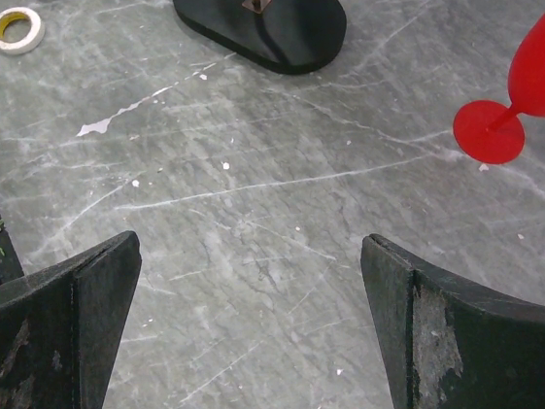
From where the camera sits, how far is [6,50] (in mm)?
427

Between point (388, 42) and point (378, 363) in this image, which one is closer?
point (378, 363)

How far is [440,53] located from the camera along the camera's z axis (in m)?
0.435

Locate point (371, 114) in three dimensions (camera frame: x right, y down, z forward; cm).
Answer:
(10.7, -9.8, 41.3)

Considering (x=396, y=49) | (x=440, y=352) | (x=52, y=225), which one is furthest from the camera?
(x=396, y=49)

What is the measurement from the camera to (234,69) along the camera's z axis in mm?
428

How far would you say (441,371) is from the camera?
8.8 centimetres

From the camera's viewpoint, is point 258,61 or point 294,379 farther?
point 258,61

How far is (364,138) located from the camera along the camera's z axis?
0.405m

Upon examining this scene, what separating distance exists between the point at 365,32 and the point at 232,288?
0.327 m

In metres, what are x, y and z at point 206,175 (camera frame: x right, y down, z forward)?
(-0.068, -0.030, 0.392)

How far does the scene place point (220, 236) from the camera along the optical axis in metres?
0.375

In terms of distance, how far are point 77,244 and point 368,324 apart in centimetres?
29.0

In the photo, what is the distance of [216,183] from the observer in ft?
1.279

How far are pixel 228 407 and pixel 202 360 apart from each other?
4.5cm

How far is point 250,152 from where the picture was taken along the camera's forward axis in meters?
0.400

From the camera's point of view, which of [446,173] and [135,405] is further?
[446,173]

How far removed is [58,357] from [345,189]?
329 mm

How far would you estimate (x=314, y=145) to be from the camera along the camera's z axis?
40.2 cm

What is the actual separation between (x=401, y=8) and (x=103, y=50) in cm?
35.8

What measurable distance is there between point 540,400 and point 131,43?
48.3 centimetres

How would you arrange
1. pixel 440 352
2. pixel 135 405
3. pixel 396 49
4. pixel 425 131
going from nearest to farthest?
pixel 440 352 < pixel 135 405 < pixel 425 131 < pixel 396 49

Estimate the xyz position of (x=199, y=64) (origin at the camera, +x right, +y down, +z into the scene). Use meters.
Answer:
(-0.083, -0.160, 0.430)
